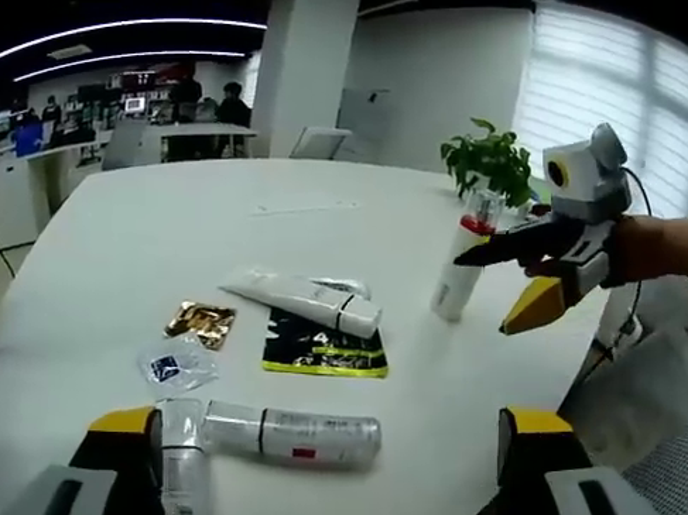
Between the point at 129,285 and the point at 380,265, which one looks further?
the point at 380,265

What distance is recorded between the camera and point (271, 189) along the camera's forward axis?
0.74m

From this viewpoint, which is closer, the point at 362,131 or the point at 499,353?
the point at 499,353

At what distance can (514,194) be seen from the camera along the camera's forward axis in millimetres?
990

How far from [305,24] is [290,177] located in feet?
8.19

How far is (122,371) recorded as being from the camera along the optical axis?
19.9 centimetres

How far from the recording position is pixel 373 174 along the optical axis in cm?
117.6

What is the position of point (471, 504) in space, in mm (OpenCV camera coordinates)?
(100, 183, 151)

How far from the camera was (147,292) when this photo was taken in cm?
30.3

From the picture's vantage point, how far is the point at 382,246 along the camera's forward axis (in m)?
0.54

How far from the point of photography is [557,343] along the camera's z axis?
0.35 metres

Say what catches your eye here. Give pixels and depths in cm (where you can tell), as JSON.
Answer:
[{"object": "potted plant", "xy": [489, 161], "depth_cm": 91.9}, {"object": "white tube", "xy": [304, 299], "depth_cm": 30.7}, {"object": "black-and-yellow sachet", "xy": [328, 353], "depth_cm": 27.7}, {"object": "white bottle", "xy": [449, 288], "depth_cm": 35.4}, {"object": "clear sachet", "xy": [174, 364]}, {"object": "gold sachet", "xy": [197, 319], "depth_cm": 28.3}]

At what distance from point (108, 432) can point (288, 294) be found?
26.0 centimetres

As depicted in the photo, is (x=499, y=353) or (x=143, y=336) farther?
(x=499, y=353)

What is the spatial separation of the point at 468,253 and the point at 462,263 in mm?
12

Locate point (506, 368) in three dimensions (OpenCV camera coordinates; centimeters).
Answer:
(19.3, 12.7, 29.6)

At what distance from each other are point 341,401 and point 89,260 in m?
0.41

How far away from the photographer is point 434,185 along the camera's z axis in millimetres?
1258
